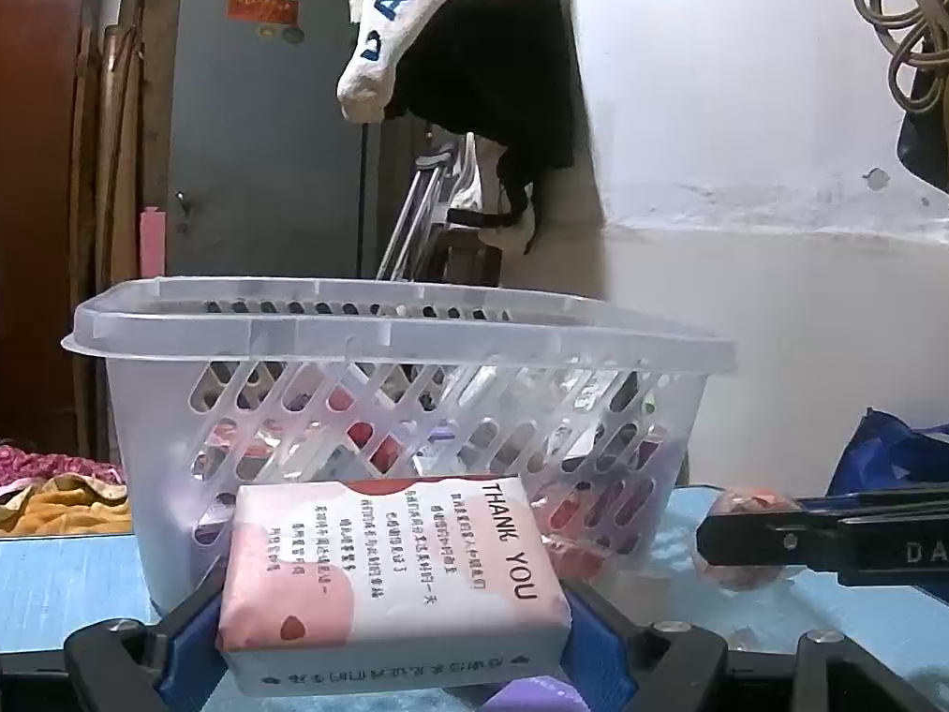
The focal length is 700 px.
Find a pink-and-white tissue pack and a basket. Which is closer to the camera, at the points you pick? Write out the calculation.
Pink-and-white tissue pack: pixel (385, 581), depth ≈ 13.3 cm
Basket: pixel (234, 382), depth ≈ 24.0 cm
Depths: 13.3 < 24.0
Closer to the camera: pink-and-white tissue pack
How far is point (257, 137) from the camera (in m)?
2.42
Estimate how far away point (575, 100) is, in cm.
125.4
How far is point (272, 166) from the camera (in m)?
2.47
